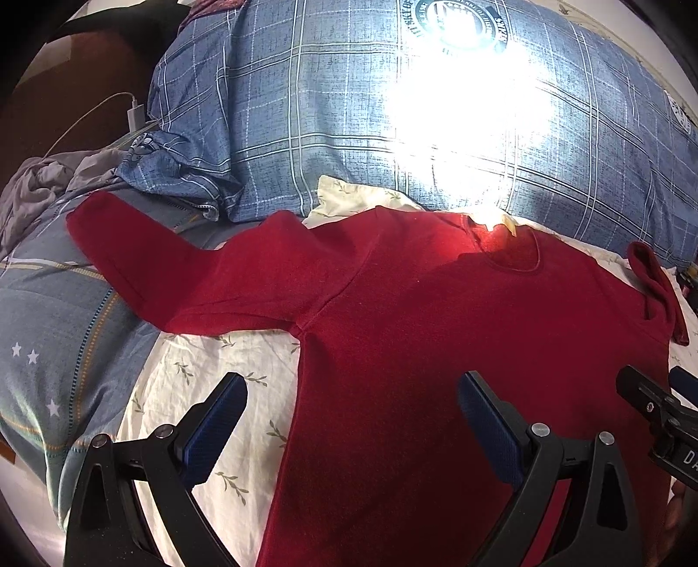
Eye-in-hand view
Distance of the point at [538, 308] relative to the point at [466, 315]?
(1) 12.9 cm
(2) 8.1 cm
(2) 8.1 cm
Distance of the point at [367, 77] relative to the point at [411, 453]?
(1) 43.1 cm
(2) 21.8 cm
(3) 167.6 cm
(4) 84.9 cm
(1) 43.1 cm
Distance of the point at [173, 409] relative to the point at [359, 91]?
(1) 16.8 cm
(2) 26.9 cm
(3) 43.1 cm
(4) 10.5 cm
(3) 43.1 cm
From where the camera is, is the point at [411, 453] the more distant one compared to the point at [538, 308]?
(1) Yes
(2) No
(2) No
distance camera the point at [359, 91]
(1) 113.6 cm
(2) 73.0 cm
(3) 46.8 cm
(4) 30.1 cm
(4) 30.1 cm
